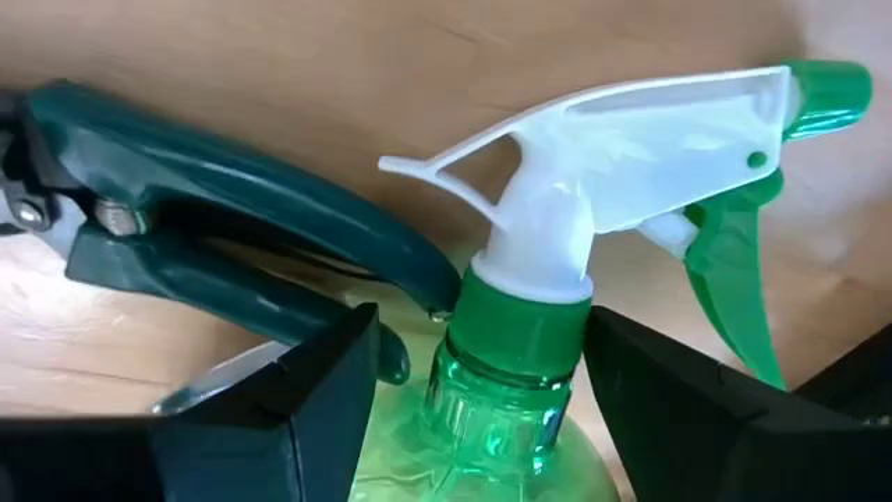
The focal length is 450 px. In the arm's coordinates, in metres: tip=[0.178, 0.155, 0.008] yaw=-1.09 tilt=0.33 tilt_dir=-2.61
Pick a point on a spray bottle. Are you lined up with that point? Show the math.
Spray bottle: at (586, 292)
Spot straight below the gripper: (488, 325)
Offset right in the image ≈ 0.020 m
Offset up in the image ≈ 0.014 m
Image right, in the arm's axes = (cos(yaw), sin(yaw)) = (cos(-1.09), sin(-1.09)) = (0.462, -0.887)
Image up, in the arm's axes = (-sin(yaw), cos(yaw)) = (0.887, 0.462)
Move = offset right · image right + offset up · image up = 0.020 · (0.462, -0.887) + 0.014 · (0.887, 0.462) = (0.022, -0.011) m
New position = tip + move = (0.178, 0.155) + (0.022, -0.011) = (0.200, 0.144) m
Distance to move = √(0.022² + (-0.011)²) = 0.025 m
Lined up (within 0.02 m)? 0.025 ≥ 0.02, so no
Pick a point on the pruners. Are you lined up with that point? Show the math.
Pruners: at (209, 222)
Spot straight below the gripper: (488, 325)
Offset right in the image ≈ -0.066 m
Offset up in the image ≈ 0.021 m
Image right, in the arm's axes = (cos(yaw), sin(yaw)) = (cos(-1.09), sin(-1.09)) = (0.462, -0.887)
Image up, in the arm's axes = (-sin(yaw), cos(yaw)) = (0.887, 0.462)
Move = offset right · image right + offset up · image up = -0.066 · (0.462, -0.887) + 0.021 · (0.887, 0.462) = (-0.012, 0.068) m
New position = tip + move = (0.178, 0.155) + (-0.012, 0.068) = (0.166, 0.223) m
Distance to move = √((-0.012)² + 0.068²) = 0.069 m
Lined up (within 0.02 m)? 0.069 ≥ 0.02, so no
